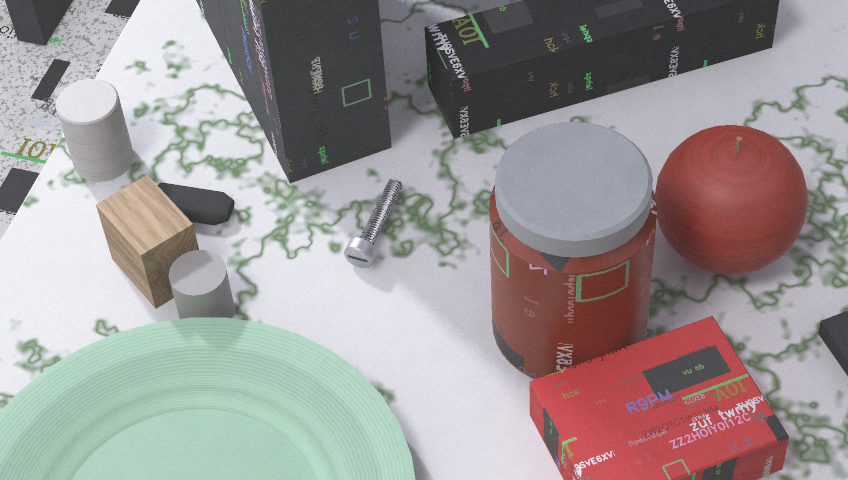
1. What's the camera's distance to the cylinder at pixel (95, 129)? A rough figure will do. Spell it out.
Eighty-six centimetres.
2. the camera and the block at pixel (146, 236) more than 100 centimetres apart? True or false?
False.
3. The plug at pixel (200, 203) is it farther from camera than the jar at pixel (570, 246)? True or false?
True.
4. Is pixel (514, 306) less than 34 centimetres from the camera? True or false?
False.
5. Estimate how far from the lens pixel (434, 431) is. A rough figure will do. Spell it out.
Seventy-nine centimetres.
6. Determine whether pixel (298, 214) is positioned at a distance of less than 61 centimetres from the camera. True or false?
False.
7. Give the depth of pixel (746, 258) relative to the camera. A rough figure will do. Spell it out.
Eighty centimetres.
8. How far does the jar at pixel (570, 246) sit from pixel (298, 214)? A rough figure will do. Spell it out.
Twenty centimetres.
